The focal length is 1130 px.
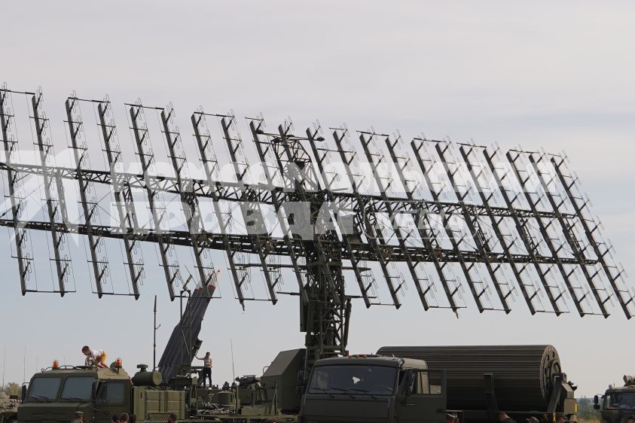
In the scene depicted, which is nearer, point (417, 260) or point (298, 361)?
point (298, 361)

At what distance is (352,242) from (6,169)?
1139 cm

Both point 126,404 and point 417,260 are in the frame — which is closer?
point 126,404

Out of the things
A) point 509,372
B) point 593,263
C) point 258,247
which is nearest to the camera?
point 509,372

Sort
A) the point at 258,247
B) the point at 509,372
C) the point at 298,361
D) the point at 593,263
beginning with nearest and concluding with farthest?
the point at 509,372 < the point at 298,361 < the point at 258,247 < the point at 593,263

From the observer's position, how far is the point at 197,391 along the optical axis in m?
28.2

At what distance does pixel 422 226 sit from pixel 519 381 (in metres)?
14.9

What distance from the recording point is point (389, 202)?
38.2 metres

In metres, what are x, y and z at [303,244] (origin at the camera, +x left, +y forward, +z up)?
(0.47, 36.19, -1.08)

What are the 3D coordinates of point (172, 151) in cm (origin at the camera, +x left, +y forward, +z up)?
(447, 3459, 184)

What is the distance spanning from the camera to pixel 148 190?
34.0 metres

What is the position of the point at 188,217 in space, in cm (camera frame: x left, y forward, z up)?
(396, 3442, -20)

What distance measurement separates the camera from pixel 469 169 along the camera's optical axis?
4169cm

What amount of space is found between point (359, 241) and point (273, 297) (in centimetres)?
402

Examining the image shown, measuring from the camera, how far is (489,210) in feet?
135

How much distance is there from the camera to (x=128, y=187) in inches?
1336

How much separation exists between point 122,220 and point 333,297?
7.05 meters

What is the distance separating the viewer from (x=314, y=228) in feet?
118

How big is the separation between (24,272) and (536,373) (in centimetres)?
1483

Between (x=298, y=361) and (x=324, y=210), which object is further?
(x=324, y=210)

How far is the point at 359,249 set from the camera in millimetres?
37243

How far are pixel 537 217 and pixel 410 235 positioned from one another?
6.19 m

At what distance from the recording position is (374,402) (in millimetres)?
20984
